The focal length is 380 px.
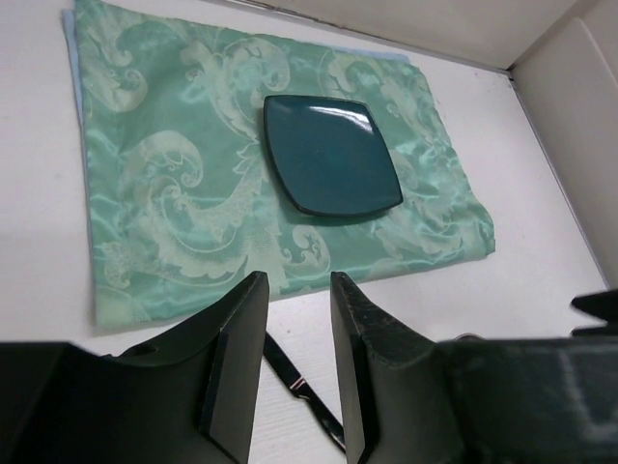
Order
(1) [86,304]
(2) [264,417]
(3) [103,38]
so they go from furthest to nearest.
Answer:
1. (3) [103,38]
2. (2) [264,417]
3. (1) [86,304]

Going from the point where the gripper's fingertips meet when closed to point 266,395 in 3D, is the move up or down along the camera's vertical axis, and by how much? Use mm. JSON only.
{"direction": "down", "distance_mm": 139}

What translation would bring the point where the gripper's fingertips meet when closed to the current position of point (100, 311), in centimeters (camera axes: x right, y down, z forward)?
(-17.6, 4.8, 17.4)

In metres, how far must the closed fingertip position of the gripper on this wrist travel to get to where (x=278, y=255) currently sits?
0.28

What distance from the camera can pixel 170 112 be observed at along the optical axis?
434mm

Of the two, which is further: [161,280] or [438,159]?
[438,159]

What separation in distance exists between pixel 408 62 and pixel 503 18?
0.803 feet

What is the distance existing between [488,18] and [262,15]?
46.0 centimetres

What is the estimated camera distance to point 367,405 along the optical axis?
0.198 ft

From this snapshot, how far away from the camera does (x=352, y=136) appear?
528 millimetres

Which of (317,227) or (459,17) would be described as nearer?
(317,227)

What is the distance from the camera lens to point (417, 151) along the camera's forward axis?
23.58 inches

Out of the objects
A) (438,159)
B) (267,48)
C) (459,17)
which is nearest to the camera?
(267,48)

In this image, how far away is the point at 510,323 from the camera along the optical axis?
549 mm

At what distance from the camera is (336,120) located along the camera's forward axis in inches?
20.71

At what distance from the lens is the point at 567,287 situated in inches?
25.26

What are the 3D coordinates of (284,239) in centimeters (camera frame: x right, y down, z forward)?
(-3.2, 0.2, 43.8)

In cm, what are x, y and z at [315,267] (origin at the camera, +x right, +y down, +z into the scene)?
(0.4, 3.4, 43.5)

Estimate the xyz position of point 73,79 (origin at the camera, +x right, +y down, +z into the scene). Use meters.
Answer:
(-0.259, -0.172, 0.407)

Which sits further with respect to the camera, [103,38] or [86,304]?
[103,38]

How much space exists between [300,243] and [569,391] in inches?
16.35

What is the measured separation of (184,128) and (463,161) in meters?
0.46

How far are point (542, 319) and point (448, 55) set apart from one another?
55.4cm

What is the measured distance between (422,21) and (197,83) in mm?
482

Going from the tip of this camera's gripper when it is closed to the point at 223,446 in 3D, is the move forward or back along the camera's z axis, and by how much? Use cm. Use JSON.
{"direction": "back", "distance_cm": 7.0}

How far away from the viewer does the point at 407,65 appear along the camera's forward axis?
26.36 inches

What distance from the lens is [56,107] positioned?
1.277 ft
